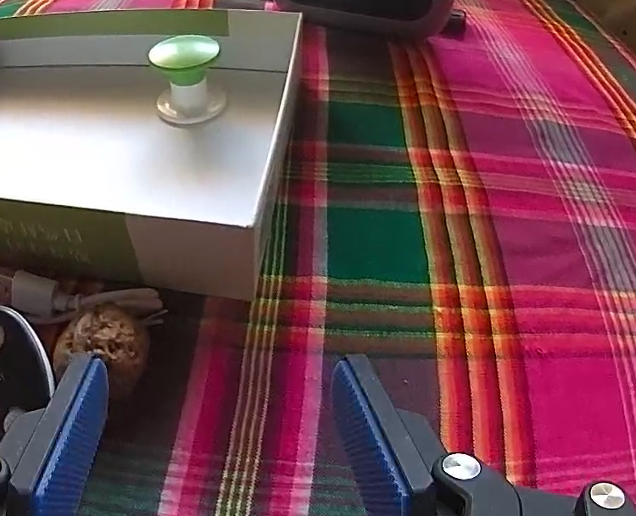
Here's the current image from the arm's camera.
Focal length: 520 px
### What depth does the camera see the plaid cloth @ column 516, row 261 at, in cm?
19.0cm.

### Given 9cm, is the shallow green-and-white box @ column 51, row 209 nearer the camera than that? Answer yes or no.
No.

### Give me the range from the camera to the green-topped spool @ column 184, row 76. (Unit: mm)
211mm.

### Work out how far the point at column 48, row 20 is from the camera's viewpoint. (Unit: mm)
237mm.

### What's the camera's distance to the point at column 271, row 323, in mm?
165mm.

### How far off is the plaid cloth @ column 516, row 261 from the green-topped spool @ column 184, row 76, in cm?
15.7cm.

